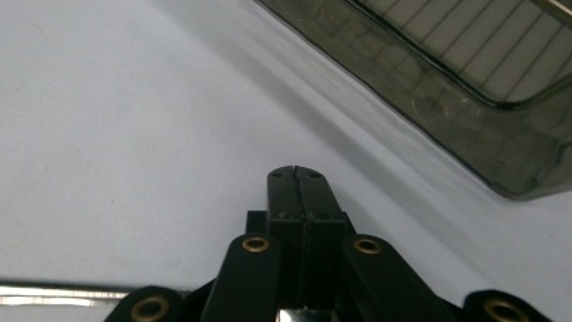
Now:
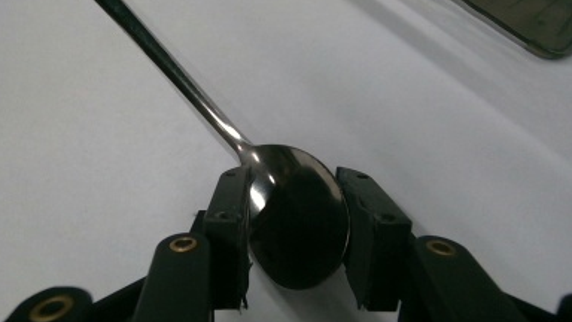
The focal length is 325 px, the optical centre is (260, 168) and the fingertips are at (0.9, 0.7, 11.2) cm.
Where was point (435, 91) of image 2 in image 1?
[403, 242]
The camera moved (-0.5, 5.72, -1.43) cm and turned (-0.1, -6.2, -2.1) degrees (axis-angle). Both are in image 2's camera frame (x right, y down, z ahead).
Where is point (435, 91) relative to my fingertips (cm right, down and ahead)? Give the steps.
Same point in image 1: (403, 242)
Lens distortion: small
Corrected for the turn = (403, 242) rotated by (0.1, 6.2, 2.1) degrees = (444, 252)
Parallax in y = 252 − 91 = 161 px
Pixels from centre = 252 − 168 = 84 px
Depth = (focal length × move down − pixels from centre × move ahead) ÷ parallax = (325 × 5.72 − 84 × (-1.43)) ÷ 161 = (1859 − (-120.12)) ÷ 161 = 1979.12 ÷ 161 = 12.3 cm
Right of the camera = (x − centre x) × depth ÷ focal length = (435 − 260) × 12.3 ÷ 325 = 6.6 cm
Down from the camera = (y − centre y) × depth ÷ focal length = (91 − 168) × 12.3 ÷ 325 = -2.9 cm
Offset = (right, down, depth) − fingertips = (6.6, -2.9, 12.3) − (0.9, 0.7, 11.2) = (5.7, -3.6, 1.1) cm
Between the fingers? no
